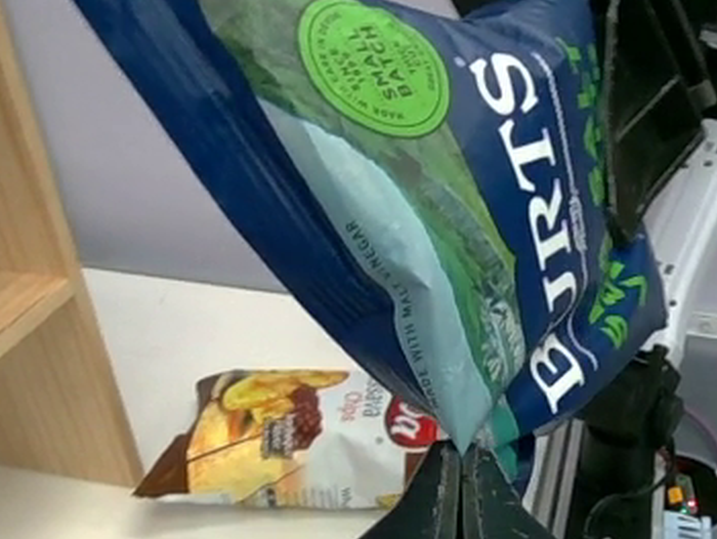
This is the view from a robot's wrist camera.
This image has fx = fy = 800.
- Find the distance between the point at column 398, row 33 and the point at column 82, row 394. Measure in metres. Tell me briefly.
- ~0.603 metres
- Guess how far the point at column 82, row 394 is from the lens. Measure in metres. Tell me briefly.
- I'd say 0.677 metres.
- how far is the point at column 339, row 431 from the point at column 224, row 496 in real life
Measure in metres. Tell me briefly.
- I'd say 0.108 metres.
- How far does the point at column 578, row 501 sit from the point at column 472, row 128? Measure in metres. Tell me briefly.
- They're about 0.581 metres apart.
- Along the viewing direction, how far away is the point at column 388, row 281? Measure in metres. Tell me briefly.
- About 0.125 metres.
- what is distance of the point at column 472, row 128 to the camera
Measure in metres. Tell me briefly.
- Roughly 0.150 metres.
